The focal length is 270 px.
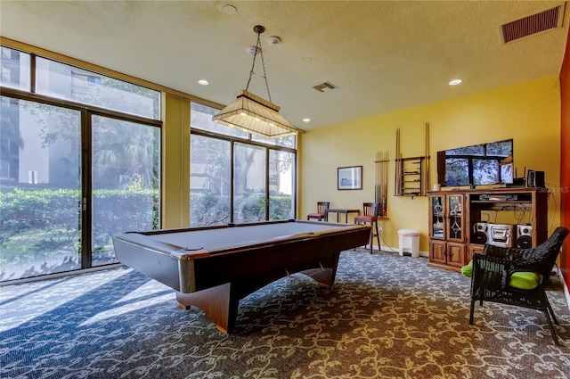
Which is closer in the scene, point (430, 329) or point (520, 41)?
point (430, 329)

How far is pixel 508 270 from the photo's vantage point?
2.27 metres

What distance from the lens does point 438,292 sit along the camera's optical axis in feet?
10.5

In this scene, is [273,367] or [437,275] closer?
[273,367]

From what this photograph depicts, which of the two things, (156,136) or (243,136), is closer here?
(156,136)

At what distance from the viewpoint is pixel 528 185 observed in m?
3.62

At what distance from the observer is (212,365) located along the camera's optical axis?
181 cm

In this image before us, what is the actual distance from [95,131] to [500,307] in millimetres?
5662

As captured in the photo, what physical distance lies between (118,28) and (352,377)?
156 inches

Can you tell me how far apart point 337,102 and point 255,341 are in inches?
173

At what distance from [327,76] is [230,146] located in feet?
8.73

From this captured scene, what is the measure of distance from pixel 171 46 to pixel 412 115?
4509 mm

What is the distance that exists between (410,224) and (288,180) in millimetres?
3186

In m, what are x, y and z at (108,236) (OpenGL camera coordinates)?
(-2.78, -0.74, -4.21)

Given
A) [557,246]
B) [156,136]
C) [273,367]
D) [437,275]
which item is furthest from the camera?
[156,136]

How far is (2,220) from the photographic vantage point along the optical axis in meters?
3.34

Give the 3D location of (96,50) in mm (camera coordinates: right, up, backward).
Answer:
(-2417, 1782, -3436)

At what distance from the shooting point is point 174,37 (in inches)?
123

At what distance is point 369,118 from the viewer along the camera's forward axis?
606cm

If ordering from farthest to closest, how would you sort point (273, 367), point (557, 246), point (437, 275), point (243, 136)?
point (243, 136) > point (437, 275) > point (557, 246) > point (273, 367)

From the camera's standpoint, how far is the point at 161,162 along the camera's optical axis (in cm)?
473

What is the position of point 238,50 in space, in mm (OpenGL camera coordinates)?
(-589, 1749, -3371)

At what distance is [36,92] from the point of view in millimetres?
3600
